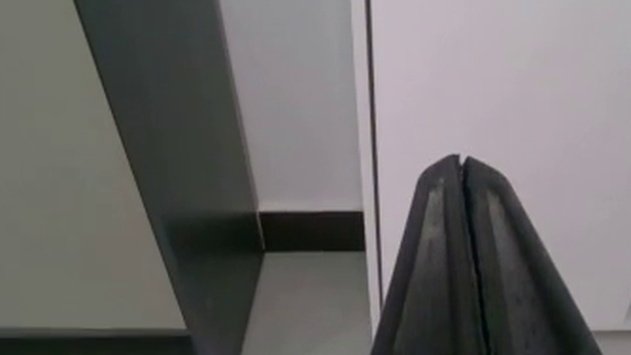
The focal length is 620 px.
Operator: I'm trying to figure out how much farther back the spot at pixel <114, 185> is than the spot at pixel <475, 76>. Any idea (centimetres)?
Robot: 9.8 cm.
Operator: I'm trying to figure out how much farther back the spot at pixel <42, 340> is than the spot at pixel <153, 12>. Any idea (centimetres)?
Robot: 20.1 cm.
Operator: I'm trying to figure out how much farther back the spot at pixel <626, 233> is than the spot at pixel <463, 68>. Any idea (centimetres)?
Robot: 7.9 cm.
Operator: Find the distance between the spot at pixel <297, 74> and the camera. (Unit: centimetres)
Robot: 76.5 cm.
Operator: In three-dimensional space, how far apart are the spot at pixel <475, 76> and the spot at pixel <626, 233> (centimetres)?
Robot: 21.2 cm.
Operator: How far are the spot at pixel <297, 74> and the spot at pixel <463, 68> from each other (centimetres)?
Robot: 35.2 cm.
